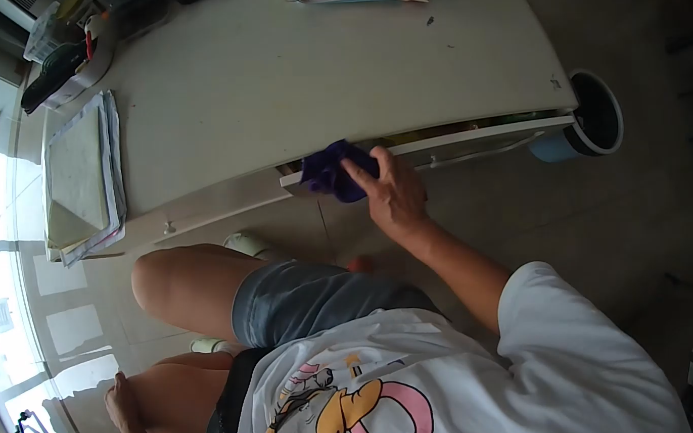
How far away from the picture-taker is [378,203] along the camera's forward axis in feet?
1.38

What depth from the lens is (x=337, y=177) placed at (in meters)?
0.45

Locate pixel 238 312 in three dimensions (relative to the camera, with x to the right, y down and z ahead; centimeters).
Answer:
(-14.5, 12.3, 38.0)

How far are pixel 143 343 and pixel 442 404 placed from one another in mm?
1030

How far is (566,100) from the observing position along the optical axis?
0.47m

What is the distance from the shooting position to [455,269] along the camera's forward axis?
378mm

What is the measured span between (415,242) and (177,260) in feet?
1.14

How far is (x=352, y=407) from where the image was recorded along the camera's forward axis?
19.2 cm

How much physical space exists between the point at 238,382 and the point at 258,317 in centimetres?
9.6

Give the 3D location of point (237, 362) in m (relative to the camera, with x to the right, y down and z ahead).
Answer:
(-0.153, 0.195, 0.374)

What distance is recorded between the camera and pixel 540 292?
0.26 metres

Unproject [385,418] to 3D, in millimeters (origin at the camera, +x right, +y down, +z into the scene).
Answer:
(23, 134, 175)

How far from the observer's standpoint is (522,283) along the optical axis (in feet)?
0.94

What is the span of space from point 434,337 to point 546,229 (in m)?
0.79

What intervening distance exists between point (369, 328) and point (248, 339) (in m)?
0.17

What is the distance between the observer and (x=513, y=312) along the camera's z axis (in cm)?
28.5

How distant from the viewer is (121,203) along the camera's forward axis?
43.4 cm

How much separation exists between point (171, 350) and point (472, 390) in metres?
0.96
